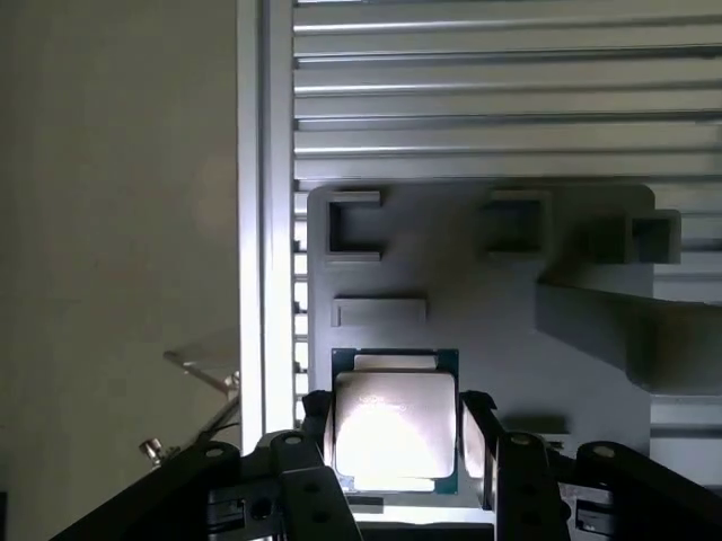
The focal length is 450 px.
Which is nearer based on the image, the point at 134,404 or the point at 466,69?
the point at 466,69

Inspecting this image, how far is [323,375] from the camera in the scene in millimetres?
285

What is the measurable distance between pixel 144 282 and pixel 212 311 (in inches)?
8.08

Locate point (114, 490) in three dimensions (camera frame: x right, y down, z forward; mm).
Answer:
(-684, 600, 1221)

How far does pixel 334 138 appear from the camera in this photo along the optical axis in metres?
0.29

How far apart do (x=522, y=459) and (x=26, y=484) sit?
5.270 feet

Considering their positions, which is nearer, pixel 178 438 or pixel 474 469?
pixel 474 469

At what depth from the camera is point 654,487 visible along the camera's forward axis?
86 millimetres

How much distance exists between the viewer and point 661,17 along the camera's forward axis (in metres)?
0.28

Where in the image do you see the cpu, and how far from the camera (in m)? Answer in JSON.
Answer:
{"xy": [396, 426], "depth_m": 0.140}

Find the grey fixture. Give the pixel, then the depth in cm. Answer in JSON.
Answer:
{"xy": [474, 306], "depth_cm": 27.9}

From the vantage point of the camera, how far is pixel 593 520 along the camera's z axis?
9.6 cm

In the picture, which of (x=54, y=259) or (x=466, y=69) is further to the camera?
(x=54, y=259)

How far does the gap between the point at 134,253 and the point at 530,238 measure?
3.867 ft

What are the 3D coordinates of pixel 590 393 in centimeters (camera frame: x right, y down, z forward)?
(14.5, 7.5, 27.8)

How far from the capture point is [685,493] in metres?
0.08

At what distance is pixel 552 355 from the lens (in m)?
0.28

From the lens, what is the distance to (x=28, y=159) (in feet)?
4.00

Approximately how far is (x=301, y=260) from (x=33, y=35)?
4.661ft
